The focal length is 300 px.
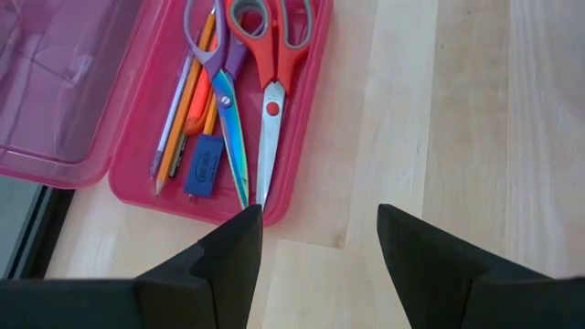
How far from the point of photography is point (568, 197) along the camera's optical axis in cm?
17.2

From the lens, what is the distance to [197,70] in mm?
254

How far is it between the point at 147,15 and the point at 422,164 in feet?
0.903

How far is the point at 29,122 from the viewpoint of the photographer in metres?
0.268

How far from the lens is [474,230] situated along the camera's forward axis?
0.590ft

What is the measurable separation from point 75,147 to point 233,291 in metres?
0.263

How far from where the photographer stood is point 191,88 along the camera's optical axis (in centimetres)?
25.2

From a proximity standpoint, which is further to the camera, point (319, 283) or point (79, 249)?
point (79, 249)

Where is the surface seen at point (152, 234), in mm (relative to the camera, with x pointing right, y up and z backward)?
(-116, -55, -239)

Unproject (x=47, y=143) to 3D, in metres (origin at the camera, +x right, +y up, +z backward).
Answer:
(-0.223, 0.021, -0.263)

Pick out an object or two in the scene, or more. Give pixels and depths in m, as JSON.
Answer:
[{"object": "open pink case", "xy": [137, 186], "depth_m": 0.227}, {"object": "blue eraser", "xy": [203, 166], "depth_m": 0.230}]

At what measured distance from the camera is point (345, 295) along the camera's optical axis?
18.9 cm

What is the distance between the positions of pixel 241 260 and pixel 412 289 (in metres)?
0.048

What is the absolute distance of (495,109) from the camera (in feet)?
0.641

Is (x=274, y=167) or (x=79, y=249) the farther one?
(x=79, y=249)

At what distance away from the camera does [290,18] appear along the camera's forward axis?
24.6cm

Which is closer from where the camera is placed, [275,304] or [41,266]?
[275,304]

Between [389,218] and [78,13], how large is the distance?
0.370 metres
